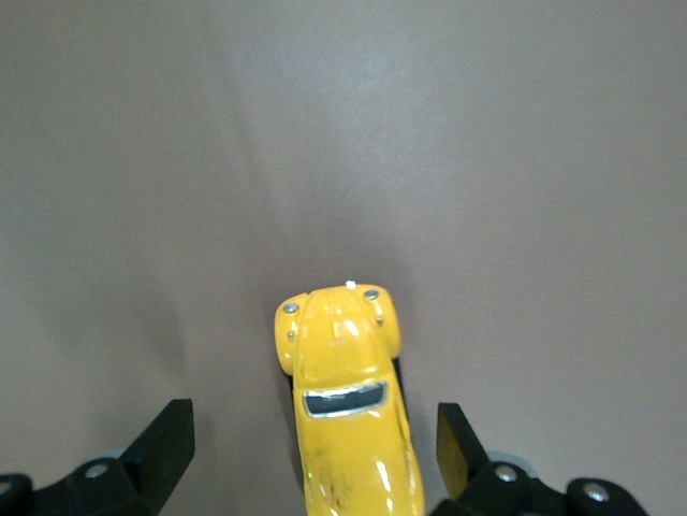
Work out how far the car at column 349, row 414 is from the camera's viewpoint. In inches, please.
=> The car at column 349, row 414 has a depth from the camera of 5.6in.
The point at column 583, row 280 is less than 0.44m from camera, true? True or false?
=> true
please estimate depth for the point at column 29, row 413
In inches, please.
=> The range from the camera to the point at column 29, row 413 is 6.7in.
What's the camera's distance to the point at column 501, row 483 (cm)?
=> In this image, the depth of the point at column 501, row 483 is roughly 10.0cm.
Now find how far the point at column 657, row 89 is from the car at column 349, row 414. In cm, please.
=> The car at column 349, row 414 and the point at column 657, row 89 are 18.5cm apart.
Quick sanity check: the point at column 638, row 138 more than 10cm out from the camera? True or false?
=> true
